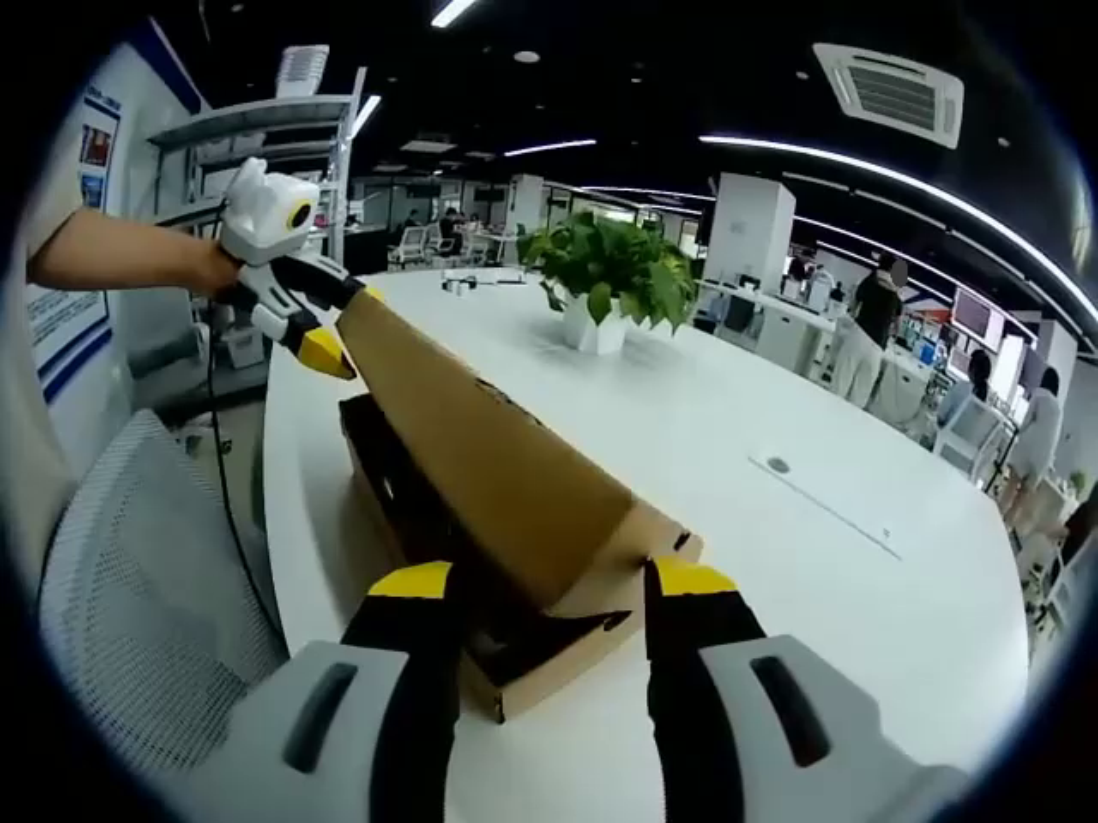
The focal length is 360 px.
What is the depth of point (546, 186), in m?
5.983
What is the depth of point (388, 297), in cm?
105.9
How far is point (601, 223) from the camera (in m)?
0.591
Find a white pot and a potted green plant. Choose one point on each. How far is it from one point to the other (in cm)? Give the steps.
White pot: at (604, 338), depth ≈ 74.4 cm
Potted green plant: at (611, 273), depth ≈ 63.5 cm
Difference across the image ≈ 10.5 cm
Depth difference = 74.4 − 63.5 = 10.9 cm
Total distance = √(difference across the image² + depth difference²) = √(10.5² + 10.9²) = 15.1 cm
